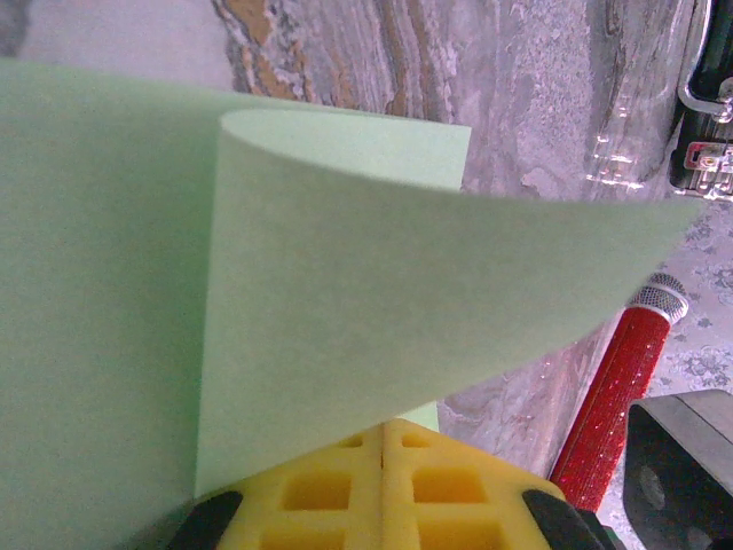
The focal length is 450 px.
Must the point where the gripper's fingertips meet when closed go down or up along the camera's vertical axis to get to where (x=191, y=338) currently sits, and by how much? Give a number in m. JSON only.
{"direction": "up", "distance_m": 0.027}

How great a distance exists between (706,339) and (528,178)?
571 mm

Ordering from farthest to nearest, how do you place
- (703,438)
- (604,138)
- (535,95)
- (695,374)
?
(695,374) > (604,138) > (535,95) > (703,438)

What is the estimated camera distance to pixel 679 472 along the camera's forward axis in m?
0.100

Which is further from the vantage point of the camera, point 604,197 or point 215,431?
point 604,197

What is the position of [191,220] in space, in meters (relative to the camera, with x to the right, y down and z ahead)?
(-0.020, -0.006, 0.050)

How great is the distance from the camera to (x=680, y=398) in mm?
111

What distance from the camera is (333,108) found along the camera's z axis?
0.210 feet

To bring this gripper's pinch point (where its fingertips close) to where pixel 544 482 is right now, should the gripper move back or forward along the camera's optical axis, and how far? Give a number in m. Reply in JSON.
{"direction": "back", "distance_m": 0.027}

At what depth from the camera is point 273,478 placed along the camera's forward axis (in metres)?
0.067

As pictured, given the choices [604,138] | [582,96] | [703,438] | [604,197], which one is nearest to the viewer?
[703,438]

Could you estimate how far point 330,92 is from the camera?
0.063 m

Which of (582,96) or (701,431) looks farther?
(582,96)

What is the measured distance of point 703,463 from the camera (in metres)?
0.093

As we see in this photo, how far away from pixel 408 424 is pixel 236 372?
1.48 inches

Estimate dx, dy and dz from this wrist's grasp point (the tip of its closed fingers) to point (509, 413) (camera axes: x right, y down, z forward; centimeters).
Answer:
(5.9, 2.5, 10.3)

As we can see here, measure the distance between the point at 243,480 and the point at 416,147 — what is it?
6.2cm

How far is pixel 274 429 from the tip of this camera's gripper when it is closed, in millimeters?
31

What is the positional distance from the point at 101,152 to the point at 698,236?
0.679 metres

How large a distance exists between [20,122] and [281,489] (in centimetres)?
5.4

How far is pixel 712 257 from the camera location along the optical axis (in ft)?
1.808

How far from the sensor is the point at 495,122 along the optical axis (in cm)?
10.7

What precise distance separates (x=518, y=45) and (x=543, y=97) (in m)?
0.026

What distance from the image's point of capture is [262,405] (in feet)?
0.220

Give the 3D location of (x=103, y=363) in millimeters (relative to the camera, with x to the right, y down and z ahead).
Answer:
(-28, 9, 47)

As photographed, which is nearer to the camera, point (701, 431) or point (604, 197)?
point (701, 431)

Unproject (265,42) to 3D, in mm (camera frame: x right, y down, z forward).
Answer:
(-13, -27, 52)
